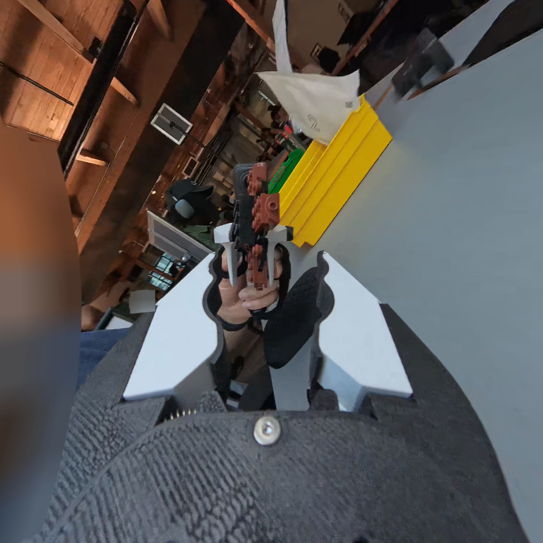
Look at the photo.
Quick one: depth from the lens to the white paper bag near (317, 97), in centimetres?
44.4 cm or so.

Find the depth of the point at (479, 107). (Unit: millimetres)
295 mm.

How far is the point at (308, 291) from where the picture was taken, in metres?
Roughly 0.385 m from the viewpoint.

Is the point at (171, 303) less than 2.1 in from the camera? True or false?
false

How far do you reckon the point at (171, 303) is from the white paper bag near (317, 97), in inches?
Straight line: 20.3 in.

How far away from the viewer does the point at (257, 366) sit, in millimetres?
The point at (257, 366) sits about 2038 mm away.

